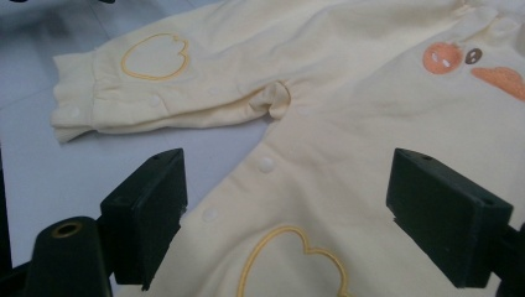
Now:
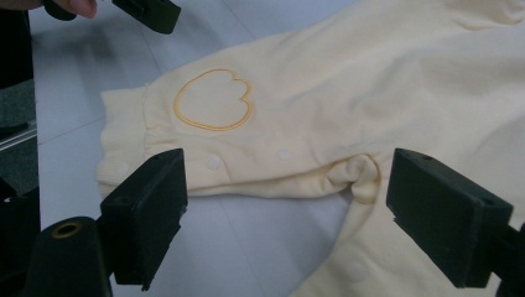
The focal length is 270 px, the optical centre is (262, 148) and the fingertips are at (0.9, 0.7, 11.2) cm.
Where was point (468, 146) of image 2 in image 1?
[366, 74]
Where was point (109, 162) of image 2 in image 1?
[62, 109]
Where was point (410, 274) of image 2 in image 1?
[309, 162]
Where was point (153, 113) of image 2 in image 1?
[101, 68]
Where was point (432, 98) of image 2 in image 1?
[339, 40]
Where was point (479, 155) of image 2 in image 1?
[374, 80]
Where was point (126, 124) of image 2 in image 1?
[77, 79]
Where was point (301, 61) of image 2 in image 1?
[232, 21]
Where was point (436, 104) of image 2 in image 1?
[342, 45]
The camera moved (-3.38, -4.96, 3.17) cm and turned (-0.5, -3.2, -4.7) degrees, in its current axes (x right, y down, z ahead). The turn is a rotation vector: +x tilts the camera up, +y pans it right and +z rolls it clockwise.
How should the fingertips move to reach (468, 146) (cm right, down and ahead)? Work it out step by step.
Same point in image 1: (366, 74)
Lens distortion: small
With the camera's turn undone = (366, 74) rotated by (0.5, 3.2, 4.7) degrees = (390, 79)
Disparity in x = 390 - 468 = -78 px
Pixels from centre = 390 - 262 = 128 px
Depth = (focal length * move right - pixels from centre * move ahead) / disparity = (270 * (-3.38) - 128 * 3.17) / (-78) = (-912.6 - 405.76) / (-78) = -1318.36 / (-78) = 16.9 cm
Right of the camera ≈ 13.1 cm
Down from the camera ≈ -0.1 cm
Offset = (right, down, depth) - fingertips = (13.1, -0.1, 16.9) - (0.9, 0.7, 11.2) = (12.2, -0.8, 5.7) cm
Is that point where the fingertips would close? no
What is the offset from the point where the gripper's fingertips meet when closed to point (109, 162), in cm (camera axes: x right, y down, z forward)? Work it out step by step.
Same point in image 1: (62, 109)
Lens distortion: small
With the camera's turn undone = (62, 109) rotated by (0.5, 3.2, 4.7) degrees = (88, 93)
Disparity in y = 93 - 162 = -69 px
Pixels from centre = 93 - 148 = -55 px
Depth = (focal length * move down - pixels from centre * move ahead) / disparity = (270 * (-4.96) - (-55) * 3.17) / (-69) = (-1339.2 - (-174.35)) / (-69) = -1164.85 / (-69) = 16.9 cm
Right of the camera = (x - centre x) * depth / focal length = (109 - 262) * 16.9 / 270 = -9.6 cm
Down from the camera = (y - centre y) * depth / focal length = (162 - 148) * 16.9 / 270 = 0.9 cm
Offset = (right, down, depth) - fingertips = (-9.6, 0.9, 16.9) - (0.9, 0.7, 11.2) = (-10.5, 0.2, 5.7) cm
Is that point where the fingertips would close? no
